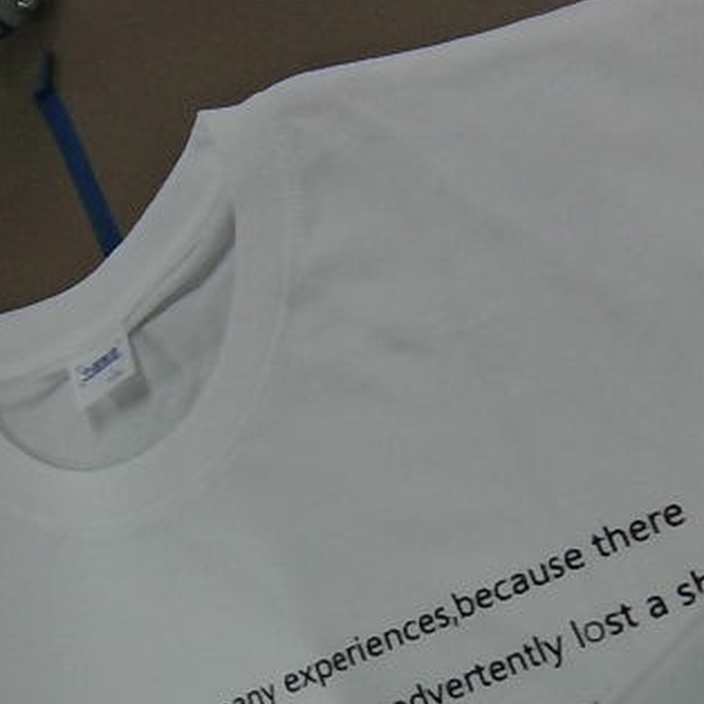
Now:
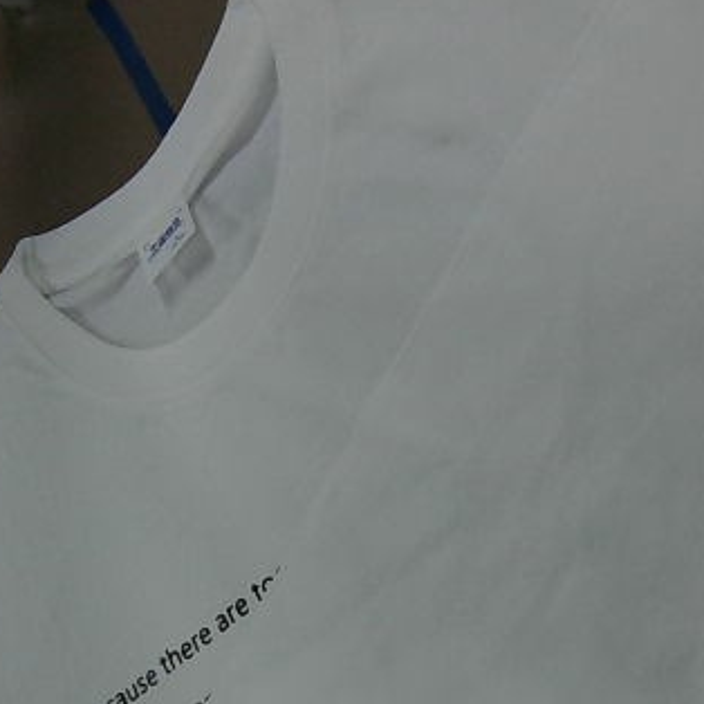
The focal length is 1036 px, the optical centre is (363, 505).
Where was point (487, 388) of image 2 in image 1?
[417, 598]
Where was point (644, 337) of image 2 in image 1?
[571, 587]
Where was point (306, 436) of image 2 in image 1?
[230, 598]
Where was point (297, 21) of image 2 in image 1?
[262, 181]
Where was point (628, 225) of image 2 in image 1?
[569, 478]
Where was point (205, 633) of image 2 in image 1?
out of view
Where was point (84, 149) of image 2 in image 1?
[16, 243]
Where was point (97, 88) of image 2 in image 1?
[37, 184]
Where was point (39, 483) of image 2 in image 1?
out of view
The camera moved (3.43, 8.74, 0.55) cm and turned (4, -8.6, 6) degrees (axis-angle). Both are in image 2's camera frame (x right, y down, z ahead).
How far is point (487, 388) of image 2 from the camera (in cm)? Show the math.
In image 1: (417, 598)
Lens distortion: small
Corrected for the turn = (417, 598) rotated by (-4, 8.6, -6) degrees = (590, 659)
Disparity in y = 659 − 388 = 271 px
Pixels from centre = 659 − 505 = 154 px
Depth = (focal length × move down − pixels from centre × move ahead) ÷ disparity = (1036 × 8.74 − 154 × 0.55) ÷ 271 = (9054.64 − 84.7) ÷ 271 = 8969.94 ÷ 271 = 33.1 cm
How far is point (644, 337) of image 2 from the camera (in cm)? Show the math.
In image 1: (571, 587)
Lens distortion: small
Corrected for the turn = (571, 587) rotated by (-4, 8.6, -6) degrees = (753, 634)
Disparity in y = 634 − 337 = 297 px
Pixels from centre = 634 − 505 = 129 px
Depth = (focal length × move down − pixels from centre × move ahead) ÷ disparity = (1036 × 8.74 − 129 × 0.55) ÷ 297 = (9054.64 − 70.95) ÷ 297 = 8983.69 ÷ 297 = 30.2 cm
